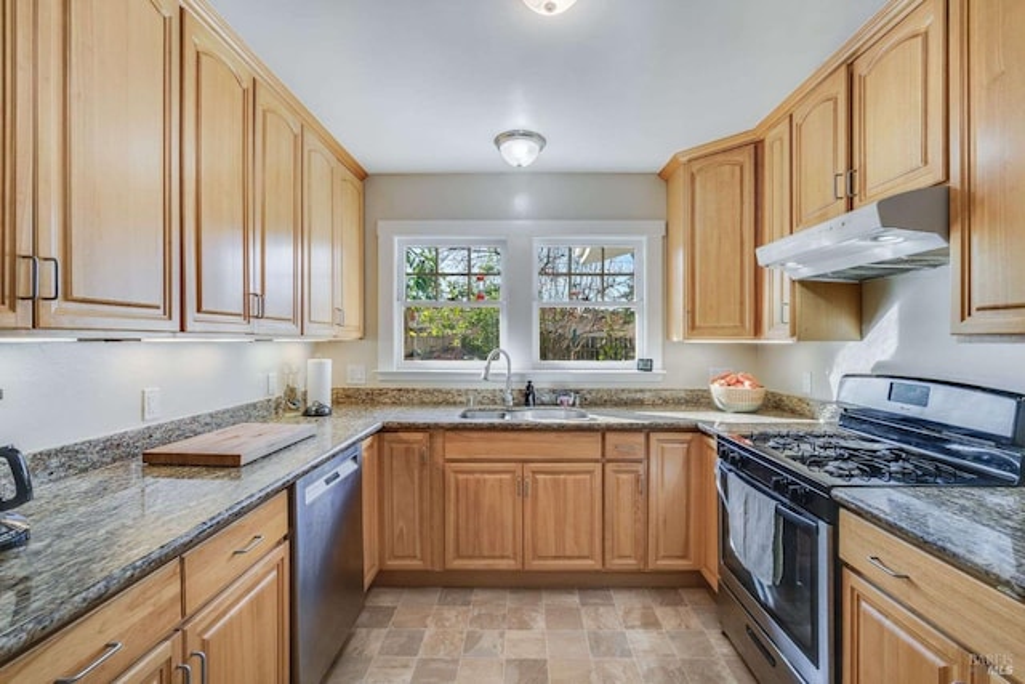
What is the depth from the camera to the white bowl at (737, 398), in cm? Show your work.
Edges: (710, 397), (764, 400)
Actual size across the line of sight ≈ 30.4 cm
Size in pixels = √((764 − 710)² + (400 − 397)²) = 54 px
Focal length ≈ 480 px
Distance from the camera = focal length × actual size / size in pixels = 480 × 30.4 / 54 = 270.2 cm
